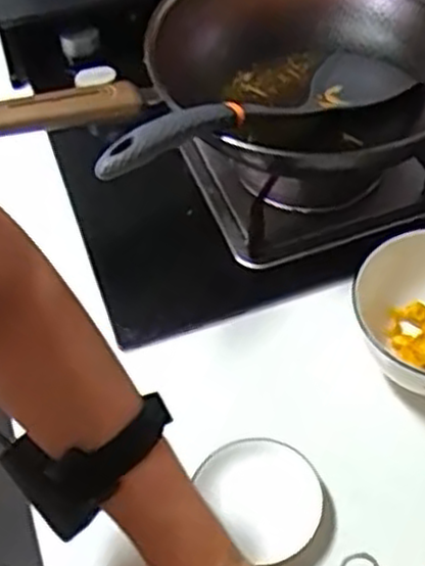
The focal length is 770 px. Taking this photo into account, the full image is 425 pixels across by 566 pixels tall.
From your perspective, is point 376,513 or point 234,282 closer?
point 376,513

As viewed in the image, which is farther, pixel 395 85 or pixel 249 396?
pixel 395 85

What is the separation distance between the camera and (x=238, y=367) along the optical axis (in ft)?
2.236

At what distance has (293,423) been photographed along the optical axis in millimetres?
655

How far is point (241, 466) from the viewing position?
23.47 inches

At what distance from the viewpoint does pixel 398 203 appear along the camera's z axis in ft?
2.473

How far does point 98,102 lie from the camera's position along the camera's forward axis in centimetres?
64.2

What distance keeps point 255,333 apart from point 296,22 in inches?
13.08

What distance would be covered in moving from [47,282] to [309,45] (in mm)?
491

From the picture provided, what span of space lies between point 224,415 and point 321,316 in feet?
0.408

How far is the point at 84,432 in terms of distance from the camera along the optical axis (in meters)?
0.422

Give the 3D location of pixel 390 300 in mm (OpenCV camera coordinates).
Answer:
(160, 16, 685)

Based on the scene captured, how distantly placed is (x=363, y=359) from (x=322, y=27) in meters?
0.354

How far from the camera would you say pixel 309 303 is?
0.700 meters

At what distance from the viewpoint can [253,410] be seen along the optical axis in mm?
665

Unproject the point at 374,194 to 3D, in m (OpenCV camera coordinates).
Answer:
(0.159, -0.087, 0.751)

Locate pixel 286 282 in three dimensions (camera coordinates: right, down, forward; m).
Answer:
(0.070, 0.000, 0.721)

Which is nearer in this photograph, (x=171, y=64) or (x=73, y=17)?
(x=171, y=64)

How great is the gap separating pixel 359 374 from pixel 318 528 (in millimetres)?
149

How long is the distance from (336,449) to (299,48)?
0.414 meters

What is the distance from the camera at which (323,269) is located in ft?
2.384

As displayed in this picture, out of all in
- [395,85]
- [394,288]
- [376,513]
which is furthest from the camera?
[395,85]

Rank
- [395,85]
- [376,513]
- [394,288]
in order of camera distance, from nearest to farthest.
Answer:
[376,513], [394,288], [395,85]
